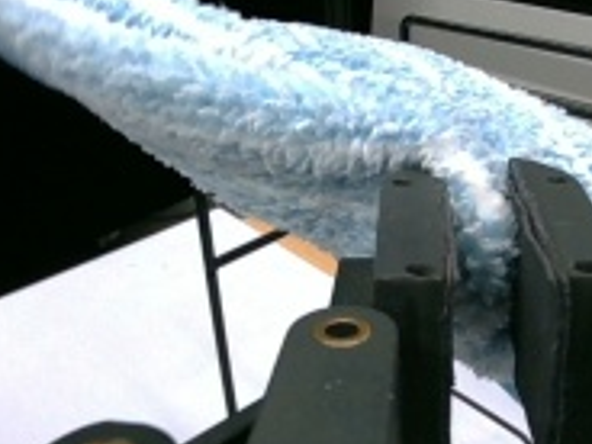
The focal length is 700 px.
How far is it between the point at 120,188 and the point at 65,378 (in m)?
1.153

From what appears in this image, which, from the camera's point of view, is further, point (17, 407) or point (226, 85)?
point (17, 407)

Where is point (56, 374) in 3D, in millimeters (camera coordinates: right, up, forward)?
(-160, -104, 520)

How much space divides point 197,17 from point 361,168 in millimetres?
58

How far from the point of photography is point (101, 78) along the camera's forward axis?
0.137m

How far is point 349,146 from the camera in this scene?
4.36 inches

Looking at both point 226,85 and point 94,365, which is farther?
point 94,365

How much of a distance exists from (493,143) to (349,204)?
27 millimetres

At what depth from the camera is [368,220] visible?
0.116 meters

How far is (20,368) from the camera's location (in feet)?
1.742

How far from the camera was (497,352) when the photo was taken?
9.3 cm

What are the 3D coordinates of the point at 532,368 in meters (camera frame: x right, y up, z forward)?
(0.028, -0.018, 0.082)

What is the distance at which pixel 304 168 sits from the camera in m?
0.120

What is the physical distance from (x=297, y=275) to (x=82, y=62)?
0.467m

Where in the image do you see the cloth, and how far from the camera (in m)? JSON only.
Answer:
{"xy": [265, 111], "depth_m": 0.120}

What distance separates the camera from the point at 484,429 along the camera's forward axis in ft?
1.405

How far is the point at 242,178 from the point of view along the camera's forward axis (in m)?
0.133
